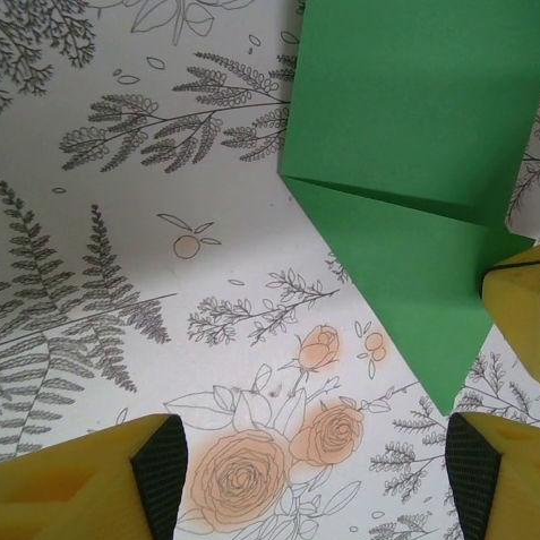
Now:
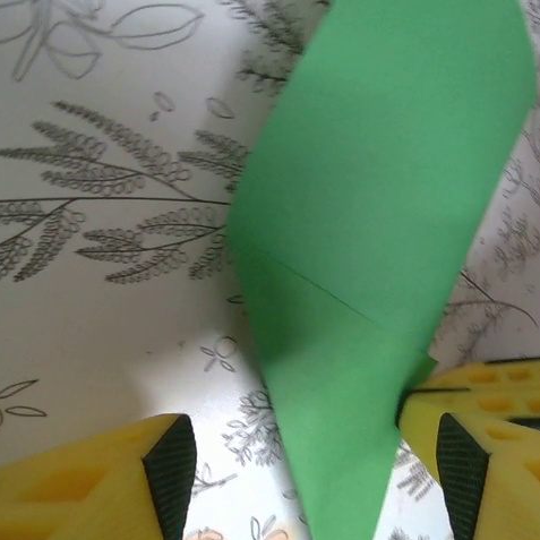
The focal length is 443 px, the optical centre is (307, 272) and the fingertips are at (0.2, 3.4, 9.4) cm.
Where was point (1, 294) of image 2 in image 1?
[188, 172]
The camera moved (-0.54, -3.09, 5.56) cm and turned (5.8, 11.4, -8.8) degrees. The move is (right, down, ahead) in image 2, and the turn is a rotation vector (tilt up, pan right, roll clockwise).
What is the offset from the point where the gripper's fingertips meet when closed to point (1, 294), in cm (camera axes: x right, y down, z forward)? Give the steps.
Match in image 1: (188, 172)
Lens distortion: small
With the camera's turn undone = (188, 172) rotated by (-5.8, -11.4, 8.8) degrees = (105, 188)
Disparity in y = 188 - 294 = -106 px
Pixels from centre = 188 - 272 = -84 px
Depth = (focal length * move down - pixels from centre * move ahead) / disparity = (443 * (-3.09) - (-84) * 5.56) / (-106) = (-1368.87 - (-467.04)) / (-106) = -901.83 / (-106) = 8.5 cm
Right of the camera = (x - centre x) * depth / focal length = (1 - 307) * 8.5 / 443 = -5.9 cm
Down from the camera = (y - centre y) * depth / focal length = (294 - 272) * 8.5 / 443 = 0.4 cm
From the fingertips = (right, down, depth) - fingertips = (-5.9, 0.4, 8.5) - (0.2, 3.4, 9.4) = (-6.1, -3.0, -0.9) cm
Between the fingers? no
